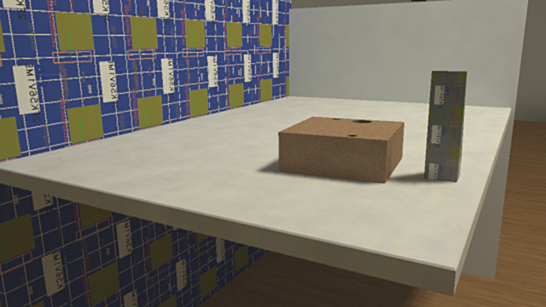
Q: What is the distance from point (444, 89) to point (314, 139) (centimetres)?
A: 20.7
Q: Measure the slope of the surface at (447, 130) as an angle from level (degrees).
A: 90
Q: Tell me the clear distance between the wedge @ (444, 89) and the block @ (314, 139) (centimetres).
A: 5.0
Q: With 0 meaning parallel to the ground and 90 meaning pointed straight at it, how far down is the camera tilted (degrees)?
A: 14
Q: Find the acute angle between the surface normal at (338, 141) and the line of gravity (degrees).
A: 90
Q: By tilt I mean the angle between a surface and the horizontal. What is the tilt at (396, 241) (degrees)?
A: 0
